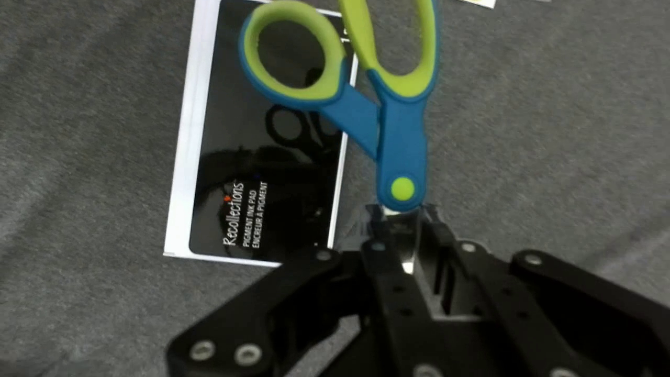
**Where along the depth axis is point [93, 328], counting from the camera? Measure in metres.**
It's about 0.287 m away.

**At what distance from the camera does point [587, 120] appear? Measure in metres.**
Around 0.332 m.

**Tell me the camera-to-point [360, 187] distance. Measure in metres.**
It's 0.308 m away.

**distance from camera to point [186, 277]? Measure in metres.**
Somewhere near 0.294 m.

